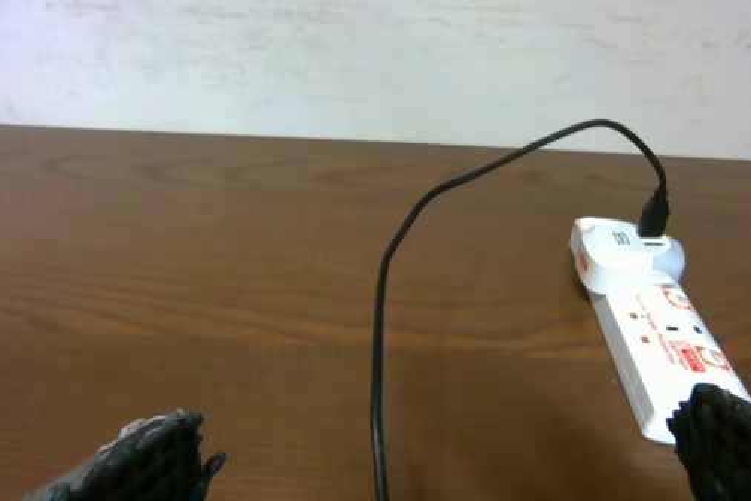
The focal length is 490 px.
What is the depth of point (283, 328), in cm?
33.3
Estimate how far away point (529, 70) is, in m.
0.544
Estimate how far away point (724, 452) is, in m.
0.081
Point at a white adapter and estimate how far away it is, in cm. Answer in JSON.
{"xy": [663, 348], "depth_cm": 28.5}
